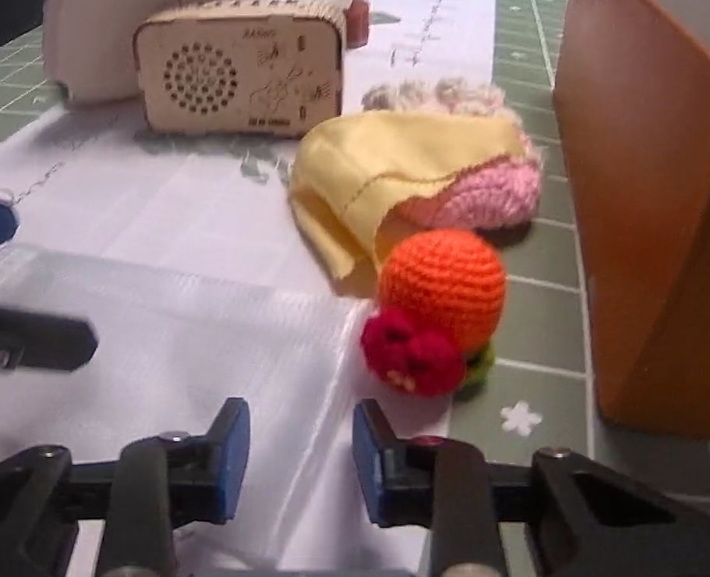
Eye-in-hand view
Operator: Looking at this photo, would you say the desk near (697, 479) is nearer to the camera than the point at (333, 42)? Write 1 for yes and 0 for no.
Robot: 1
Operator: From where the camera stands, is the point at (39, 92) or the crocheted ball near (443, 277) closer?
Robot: the crocheted ball near (443, 277)
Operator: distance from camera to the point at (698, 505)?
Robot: 16 cm
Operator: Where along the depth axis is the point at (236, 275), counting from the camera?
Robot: 23 cm
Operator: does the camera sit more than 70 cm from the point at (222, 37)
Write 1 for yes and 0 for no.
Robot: 0
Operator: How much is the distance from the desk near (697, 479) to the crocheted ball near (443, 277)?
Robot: 11 cm
